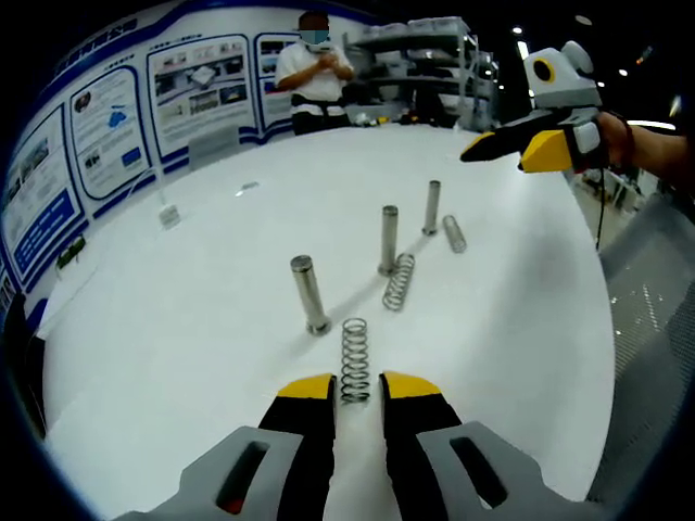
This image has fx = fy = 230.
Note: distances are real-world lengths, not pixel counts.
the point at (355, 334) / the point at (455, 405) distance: 0.08 m.
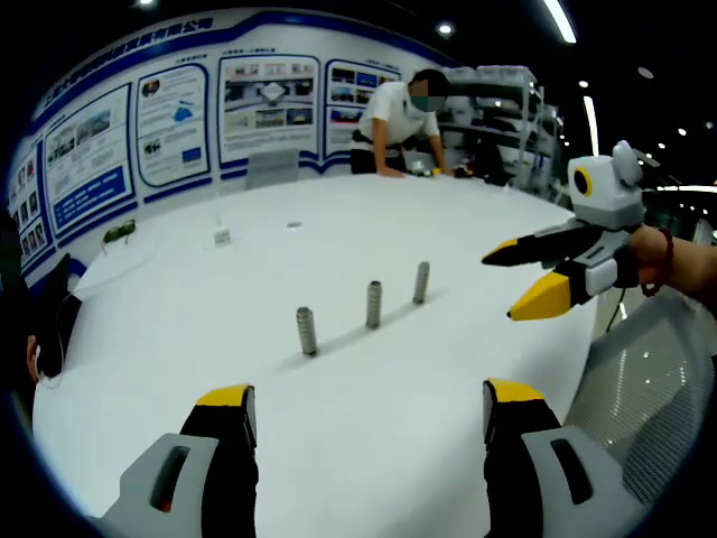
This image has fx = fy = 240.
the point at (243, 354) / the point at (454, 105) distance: 3.06 m.
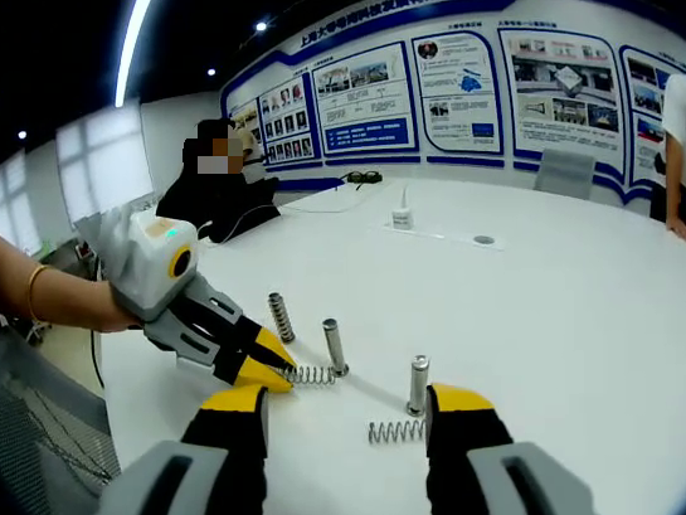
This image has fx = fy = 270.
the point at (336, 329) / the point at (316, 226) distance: 0.46 m.
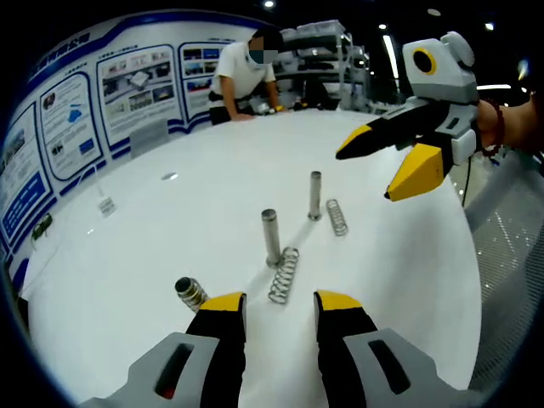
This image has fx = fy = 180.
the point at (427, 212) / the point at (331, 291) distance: 0.20 m.
